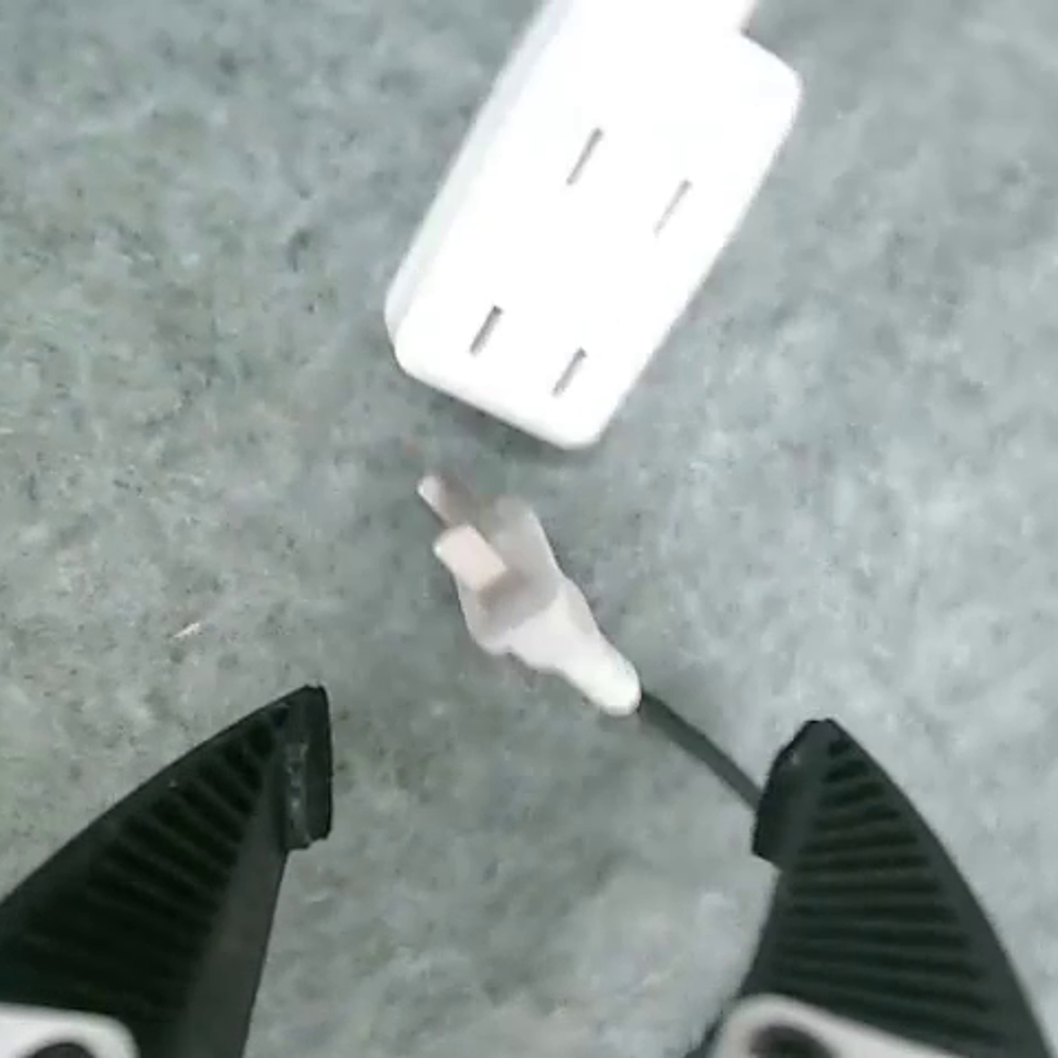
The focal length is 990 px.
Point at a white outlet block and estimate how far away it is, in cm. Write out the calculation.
Pixel: (591, 221)
Edges: (470, 130), (714, 258)
Size in the image = √((714 − 470)² + (258 − 130)²) = 276 px
Physical size ≈ 3.3 cm
Distance = focal length × physical size / size in the image = 990 × 3.3 / 276 = 11.8 cm
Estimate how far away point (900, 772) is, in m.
0.20
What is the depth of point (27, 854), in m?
0.17
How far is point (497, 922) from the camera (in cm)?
19.9
